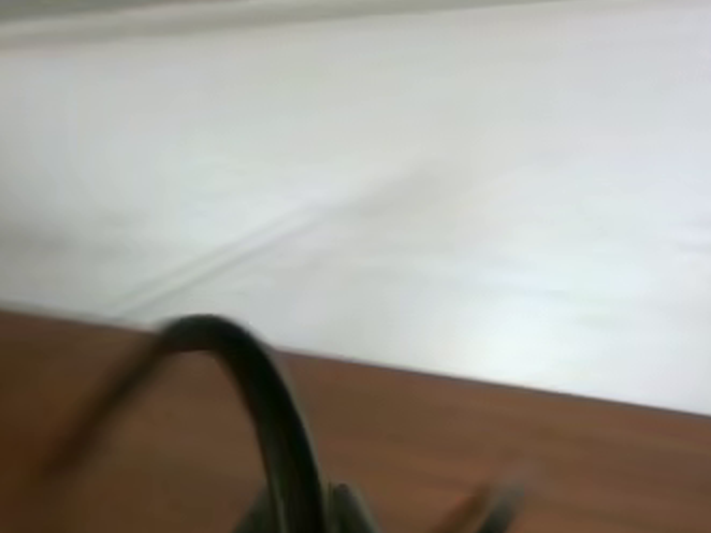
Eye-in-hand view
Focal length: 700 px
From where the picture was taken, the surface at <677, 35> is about 40 cm away.
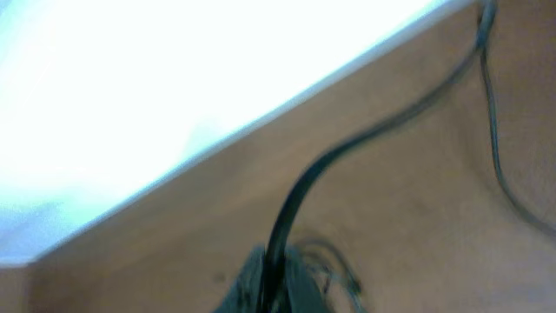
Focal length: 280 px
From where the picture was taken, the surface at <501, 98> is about 35 cm away.
